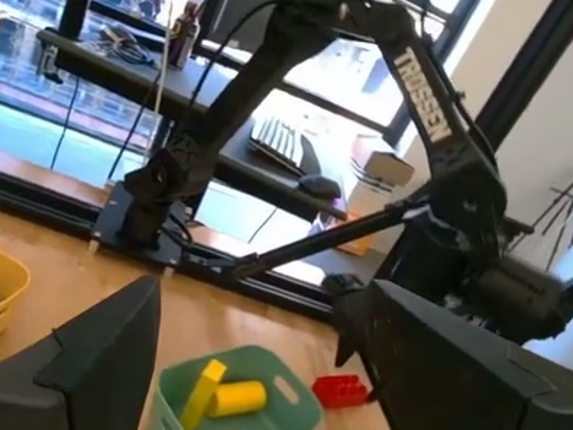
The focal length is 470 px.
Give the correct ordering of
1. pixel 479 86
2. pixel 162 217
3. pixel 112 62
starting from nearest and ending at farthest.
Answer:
pixel 162 217, pixel 112 62, pixel 479 86

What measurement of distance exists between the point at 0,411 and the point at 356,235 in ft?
2.08

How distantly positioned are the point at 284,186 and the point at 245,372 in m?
0.57

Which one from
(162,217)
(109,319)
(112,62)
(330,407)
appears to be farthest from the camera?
(112,62)

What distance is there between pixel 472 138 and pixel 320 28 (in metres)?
0.20

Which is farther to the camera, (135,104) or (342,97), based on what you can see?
(342,97)

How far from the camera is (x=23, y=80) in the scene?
2.90 metres

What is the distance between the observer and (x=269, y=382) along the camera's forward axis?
48.1 centimetres

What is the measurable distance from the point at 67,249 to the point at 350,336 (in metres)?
0.36

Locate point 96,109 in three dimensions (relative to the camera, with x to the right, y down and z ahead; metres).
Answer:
(-1.270, -0.705, 2.979)

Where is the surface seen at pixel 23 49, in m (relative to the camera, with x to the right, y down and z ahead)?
(-1.720, -1.085, 2.855)

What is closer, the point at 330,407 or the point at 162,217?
the point at 330,407

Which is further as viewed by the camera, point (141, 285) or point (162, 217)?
point (162, 217)

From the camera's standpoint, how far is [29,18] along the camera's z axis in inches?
111.01

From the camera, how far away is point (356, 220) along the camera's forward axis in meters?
0.67

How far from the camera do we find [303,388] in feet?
1.54

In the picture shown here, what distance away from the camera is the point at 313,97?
3383mm

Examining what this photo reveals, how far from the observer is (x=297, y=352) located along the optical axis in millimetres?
617

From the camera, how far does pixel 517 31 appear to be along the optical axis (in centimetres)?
308.0

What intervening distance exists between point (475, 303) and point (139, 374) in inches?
18.01

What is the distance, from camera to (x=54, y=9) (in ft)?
9.29

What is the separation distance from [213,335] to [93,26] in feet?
2.95

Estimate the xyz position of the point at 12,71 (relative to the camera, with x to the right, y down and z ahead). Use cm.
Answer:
(-181.3, -95.1, 287.1)
